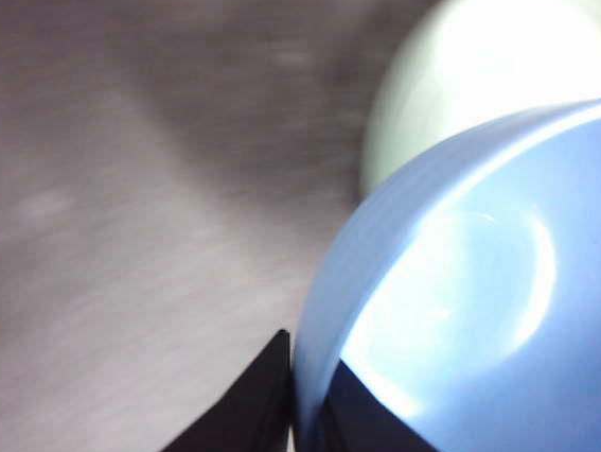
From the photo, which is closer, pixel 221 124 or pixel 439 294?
pixel 439 294

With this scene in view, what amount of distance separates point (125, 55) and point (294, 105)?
0.078m

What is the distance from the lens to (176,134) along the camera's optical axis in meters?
0.218

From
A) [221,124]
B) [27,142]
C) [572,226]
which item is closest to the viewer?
[572,226]

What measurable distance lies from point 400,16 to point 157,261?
17.0 centimetres

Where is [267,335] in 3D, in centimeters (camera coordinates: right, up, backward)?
(-1.7, -5.6, -24.6)

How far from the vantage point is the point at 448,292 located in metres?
0.160

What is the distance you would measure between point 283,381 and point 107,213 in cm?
14.6

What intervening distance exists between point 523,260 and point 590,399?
0.048m

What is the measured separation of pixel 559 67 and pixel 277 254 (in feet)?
0.630

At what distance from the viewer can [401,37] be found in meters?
0.246

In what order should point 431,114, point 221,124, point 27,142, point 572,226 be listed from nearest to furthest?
point 572,226 → point 27,142 → point 221,124 → point 431,114

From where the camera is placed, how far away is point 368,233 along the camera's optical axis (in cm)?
9.1

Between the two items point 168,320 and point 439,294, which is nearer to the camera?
point 439,294

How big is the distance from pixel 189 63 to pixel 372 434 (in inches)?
7.29

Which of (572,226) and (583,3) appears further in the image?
(583,3)

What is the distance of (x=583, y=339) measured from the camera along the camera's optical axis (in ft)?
0.517

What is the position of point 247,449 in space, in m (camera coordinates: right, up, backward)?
(-0.008, -0.034, -0.073)

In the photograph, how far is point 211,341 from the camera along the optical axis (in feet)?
0.778

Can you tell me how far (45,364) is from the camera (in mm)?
213

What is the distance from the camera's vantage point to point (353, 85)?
0.791 ft

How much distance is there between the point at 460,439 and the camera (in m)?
0.154

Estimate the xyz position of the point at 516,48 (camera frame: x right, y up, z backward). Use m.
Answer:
(0.118, 0.097, -0.265)
